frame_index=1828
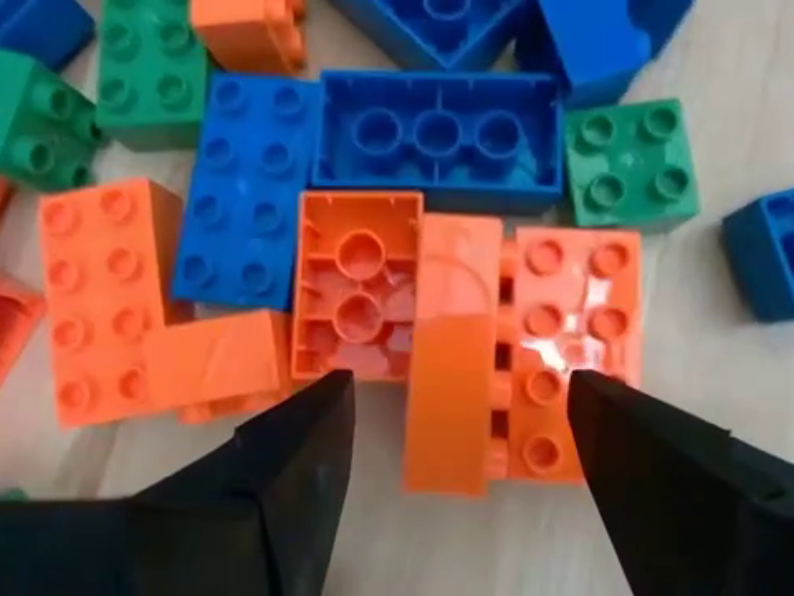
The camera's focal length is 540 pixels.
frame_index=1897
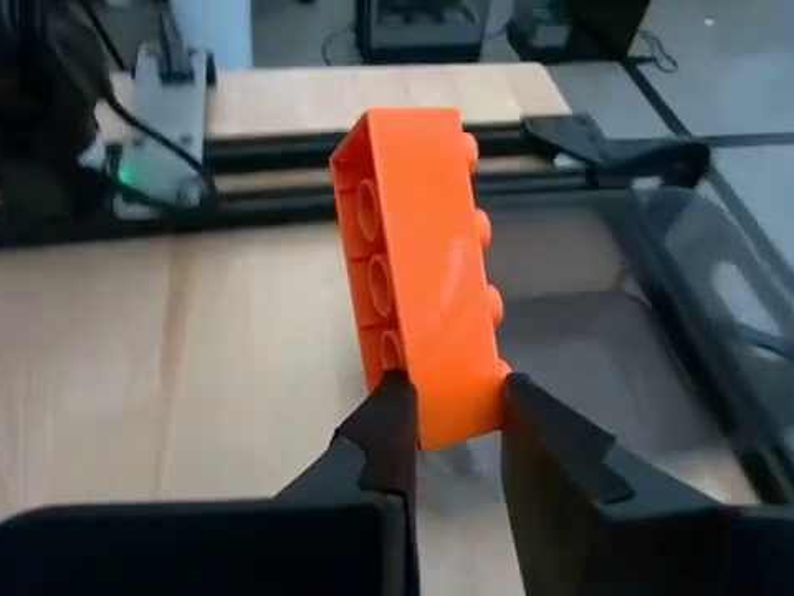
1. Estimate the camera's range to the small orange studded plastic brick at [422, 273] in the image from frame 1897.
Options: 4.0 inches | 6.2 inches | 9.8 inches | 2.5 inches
4.0 inches
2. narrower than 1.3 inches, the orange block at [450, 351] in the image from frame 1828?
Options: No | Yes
Yes
